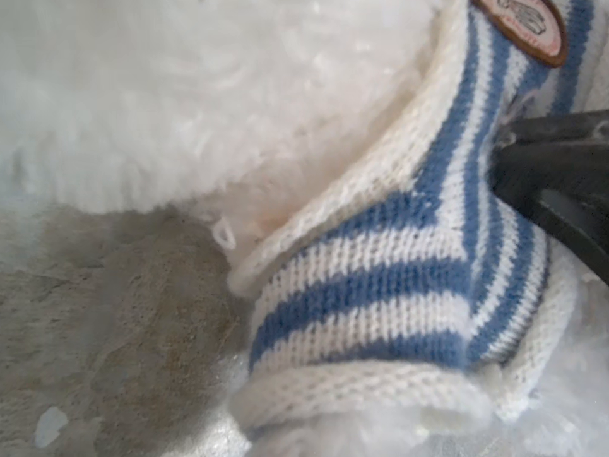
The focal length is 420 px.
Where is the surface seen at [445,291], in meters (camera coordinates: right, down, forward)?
(0.027, 0.012, 0.081)

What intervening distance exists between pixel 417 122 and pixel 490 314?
52 millimetres

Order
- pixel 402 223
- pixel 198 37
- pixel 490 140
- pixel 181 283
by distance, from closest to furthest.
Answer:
pixel 198 37 < pixel 402 223 < pixel 490 140 < pixel 181 283

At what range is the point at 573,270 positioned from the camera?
119 mm

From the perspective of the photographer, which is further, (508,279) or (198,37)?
(508,279)

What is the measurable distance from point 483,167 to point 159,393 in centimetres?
10.9

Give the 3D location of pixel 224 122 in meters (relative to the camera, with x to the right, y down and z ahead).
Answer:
(-0.012, -0.015, 0.066)

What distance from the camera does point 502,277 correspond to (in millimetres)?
106

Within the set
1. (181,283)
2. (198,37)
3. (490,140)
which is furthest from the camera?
(181,283)

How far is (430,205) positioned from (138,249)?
0.087m

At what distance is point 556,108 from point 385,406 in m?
0.097

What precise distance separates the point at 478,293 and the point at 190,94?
7.8 cm

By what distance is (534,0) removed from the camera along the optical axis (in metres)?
0.123

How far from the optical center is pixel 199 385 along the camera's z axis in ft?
0.437

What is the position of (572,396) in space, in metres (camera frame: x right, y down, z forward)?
(0.087, 0.051, 0.131)

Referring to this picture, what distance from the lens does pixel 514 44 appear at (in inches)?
4.38

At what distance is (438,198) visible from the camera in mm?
86

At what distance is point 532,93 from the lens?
11.4 cm

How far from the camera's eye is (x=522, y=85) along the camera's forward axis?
0.366ft

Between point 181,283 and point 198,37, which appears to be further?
point 181,283

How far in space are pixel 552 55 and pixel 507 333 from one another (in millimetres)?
73

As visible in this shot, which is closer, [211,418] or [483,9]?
[483,9]

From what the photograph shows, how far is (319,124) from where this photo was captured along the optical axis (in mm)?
76
